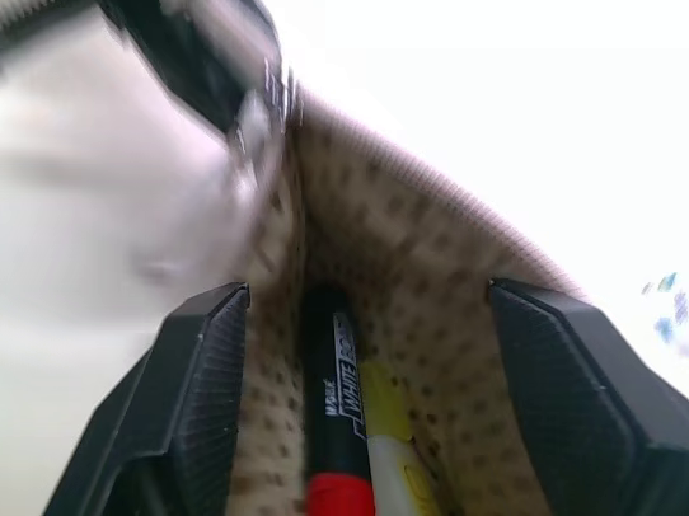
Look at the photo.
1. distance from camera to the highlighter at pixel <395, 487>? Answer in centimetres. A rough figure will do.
Around 12 centimetres.
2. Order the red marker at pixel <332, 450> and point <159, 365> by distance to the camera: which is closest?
Point <159, 365>, it seems.
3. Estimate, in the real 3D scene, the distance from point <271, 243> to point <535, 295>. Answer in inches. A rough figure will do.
Somewhere around 2 inches.
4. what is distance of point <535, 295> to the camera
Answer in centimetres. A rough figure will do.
Maybe 9 centimetres.
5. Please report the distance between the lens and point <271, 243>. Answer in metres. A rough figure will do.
It's about 0.12 metres away.
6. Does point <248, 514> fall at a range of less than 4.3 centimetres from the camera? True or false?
false
